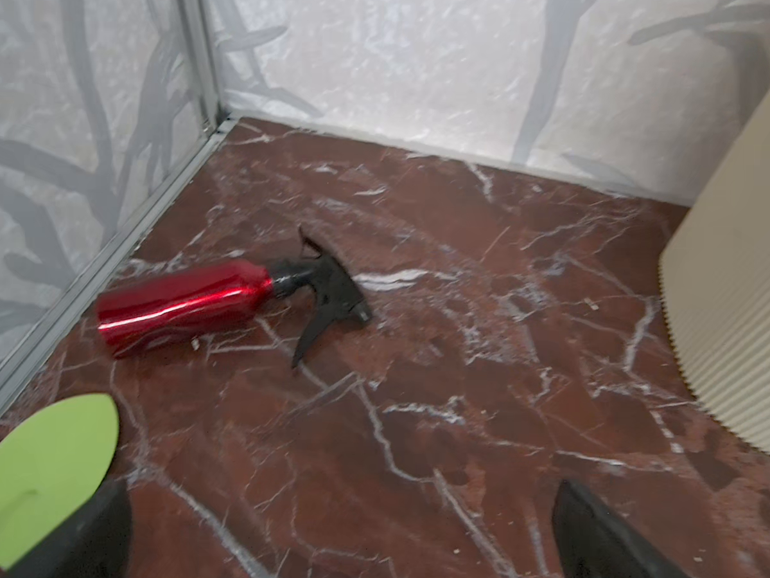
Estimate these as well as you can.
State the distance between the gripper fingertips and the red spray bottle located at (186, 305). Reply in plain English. Roughly 0.238m.
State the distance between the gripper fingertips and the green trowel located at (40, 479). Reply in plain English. Roughly 0.257m.
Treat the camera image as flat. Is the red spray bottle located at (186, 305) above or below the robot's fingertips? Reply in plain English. In the camera image, the red spray bottle located at (186, 305) is above the robot's fingertips.
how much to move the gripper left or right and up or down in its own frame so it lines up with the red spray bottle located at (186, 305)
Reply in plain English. Shift 0.106m left and 0.075m down.
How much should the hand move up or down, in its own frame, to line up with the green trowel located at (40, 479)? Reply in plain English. It's 0.139m down.
